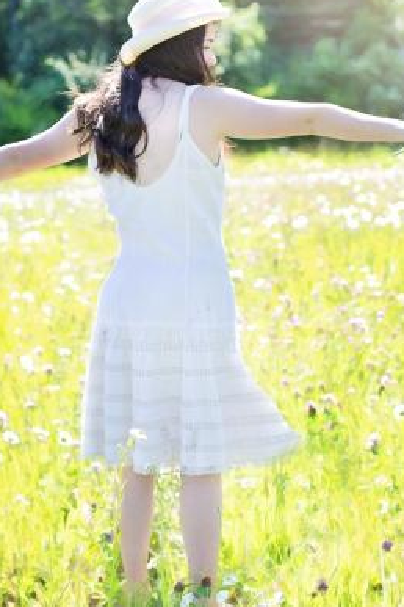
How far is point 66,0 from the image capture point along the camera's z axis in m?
24.4

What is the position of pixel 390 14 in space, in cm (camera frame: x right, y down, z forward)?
(366, -558, 2413)

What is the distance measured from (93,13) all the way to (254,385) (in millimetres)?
21082

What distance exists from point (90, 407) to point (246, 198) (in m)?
8.08

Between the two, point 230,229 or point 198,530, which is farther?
point 230,229

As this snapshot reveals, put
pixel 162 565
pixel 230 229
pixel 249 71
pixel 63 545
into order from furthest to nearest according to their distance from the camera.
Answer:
1. pixel 249 71
2. pixel 230 229
3. pixel 63 545
4. pixel 162 565

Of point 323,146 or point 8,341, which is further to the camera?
point 323,146

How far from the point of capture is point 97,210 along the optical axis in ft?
38.2

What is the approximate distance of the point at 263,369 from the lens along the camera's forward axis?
18.7 ft

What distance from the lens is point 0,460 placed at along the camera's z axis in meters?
4.38

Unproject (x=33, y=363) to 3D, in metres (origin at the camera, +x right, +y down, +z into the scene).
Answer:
(-0.78, 0.28, 5.90)

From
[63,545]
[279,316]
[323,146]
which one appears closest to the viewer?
[63,545]

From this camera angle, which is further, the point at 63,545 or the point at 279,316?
the point at 279,316

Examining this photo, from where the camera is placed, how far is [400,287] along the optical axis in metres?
7.40

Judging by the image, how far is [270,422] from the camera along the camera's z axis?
12.2ft

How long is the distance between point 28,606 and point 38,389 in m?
1.99

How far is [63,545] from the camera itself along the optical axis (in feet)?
13.1

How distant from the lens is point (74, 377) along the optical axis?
5.74 meters

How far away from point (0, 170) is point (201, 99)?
0.74 m

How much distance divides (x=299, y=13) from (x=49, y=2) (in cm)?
556

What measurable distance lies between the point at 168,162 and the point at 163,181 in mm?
56

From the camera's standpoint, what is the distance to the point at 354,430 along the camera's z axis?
484 cm

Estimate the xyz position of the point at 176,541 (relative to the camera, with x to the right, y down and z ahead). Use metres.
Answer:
(-0.09, 0.79, 4.27)
